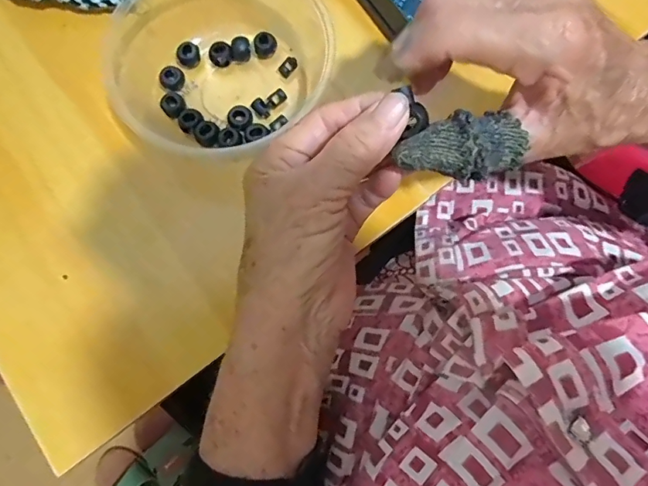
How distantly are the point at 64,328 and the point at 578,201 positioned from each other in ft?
1.269

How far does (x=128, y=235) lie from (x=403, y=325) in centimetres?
19.6

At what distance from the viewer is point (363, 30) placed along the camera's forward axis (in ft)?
1.145

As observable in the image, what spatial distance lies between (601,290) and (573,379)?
0.080 meters

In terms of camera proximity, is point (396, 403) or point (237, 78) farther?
point (237, 78)

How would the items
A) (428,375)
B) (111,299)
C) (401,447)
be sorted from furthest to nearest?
(111,299)
(428,375)
(401,447)

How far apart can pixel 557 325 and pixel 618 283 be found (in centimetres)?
4.1

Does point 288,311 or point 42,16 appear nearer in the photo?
point 288,311

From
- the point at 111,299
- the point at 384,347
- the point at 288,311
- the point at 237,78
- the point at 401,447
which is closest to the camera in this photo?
the point at 288,311

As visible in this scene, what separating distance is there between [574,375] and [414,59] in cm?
14.4

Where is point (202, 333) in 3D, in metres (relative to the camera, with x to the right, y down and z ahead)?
(-0.082, 0.060, 0.306)

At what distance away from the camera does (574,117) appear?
199 mm

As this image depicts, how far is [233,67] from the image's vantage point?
339 millimetres

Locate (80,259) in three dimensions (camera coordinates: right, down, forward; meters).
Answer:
(-0.168, 0.012, 0.310)

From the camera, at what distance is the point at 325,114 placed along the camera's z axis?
224 mm

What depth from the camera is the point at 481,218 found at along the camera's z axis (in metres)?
0.356

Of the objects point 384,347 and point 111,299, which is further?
point 111,299

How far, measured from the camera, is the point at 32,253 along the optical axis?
30.9 centimetres

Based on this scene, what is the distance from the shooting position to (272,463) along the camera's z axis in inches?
8.13

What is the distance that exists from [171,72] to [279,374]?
0.237 metres

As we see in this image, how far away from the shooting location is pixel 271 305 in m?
0.196

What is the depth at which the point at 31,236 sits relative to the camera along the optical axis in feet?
1.021

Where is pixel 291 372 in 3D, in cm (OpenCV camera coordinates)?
(-1.5, 5.8, 20.8)
